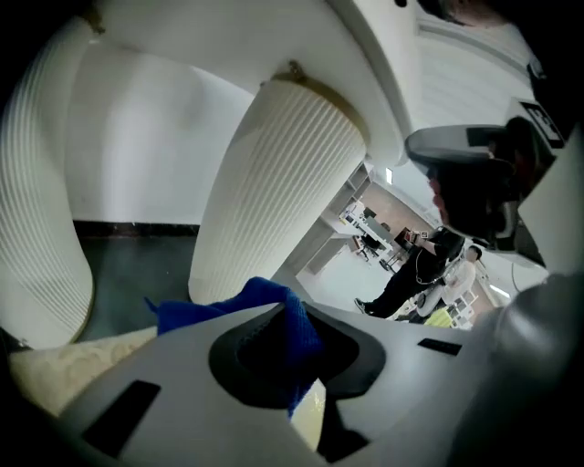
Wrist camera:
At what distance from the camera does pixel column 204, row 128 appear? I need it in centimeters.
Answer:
Maybe 38.7 cm.
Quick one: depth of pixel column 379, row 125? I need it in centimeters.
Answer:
Around 17.1 cm.
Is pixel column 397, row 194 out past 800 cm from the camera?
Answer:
no
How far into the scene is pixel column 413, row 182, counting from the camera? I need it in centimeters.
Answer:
Pixel column 413, row 182 sits about 298.5 cm away.
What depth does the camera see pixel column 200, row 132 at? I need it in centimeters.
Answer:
I'd say 38.8 cm.
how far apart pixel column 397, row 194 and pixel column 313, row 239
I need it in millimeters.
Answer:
The distance is about 4447 mm.
